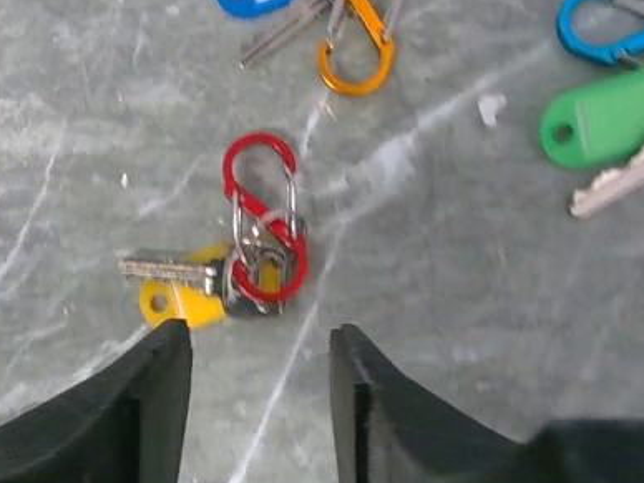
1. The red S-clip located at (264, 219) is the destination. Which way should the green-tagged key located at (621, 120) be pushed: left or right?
Left
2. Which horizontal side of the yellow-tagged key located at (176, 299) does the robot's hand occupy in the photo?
Right
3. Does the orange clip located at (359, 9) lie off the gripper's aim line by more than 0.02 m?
Yes
